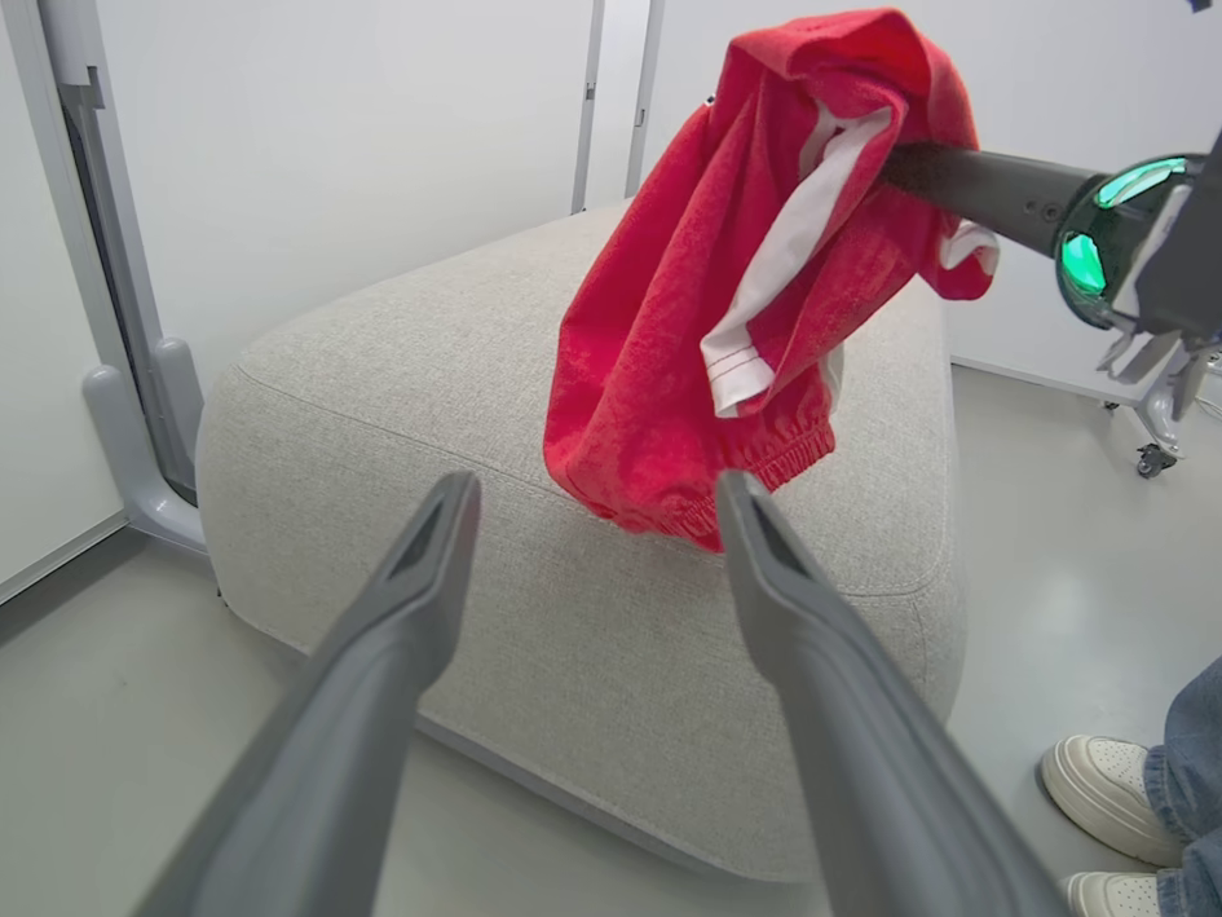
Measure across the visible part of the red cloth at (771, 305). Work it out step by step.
Physical span ≈ 18.1 cm
Edges: (631, 529), (933, 47)
Apparent span = sqrt((933 - 631)^2 + (529 - 47)^2) = 569 px
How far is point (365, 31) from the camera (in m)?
0.778
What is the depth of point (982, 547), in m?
0.908
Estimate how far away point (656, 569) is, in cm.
34.4
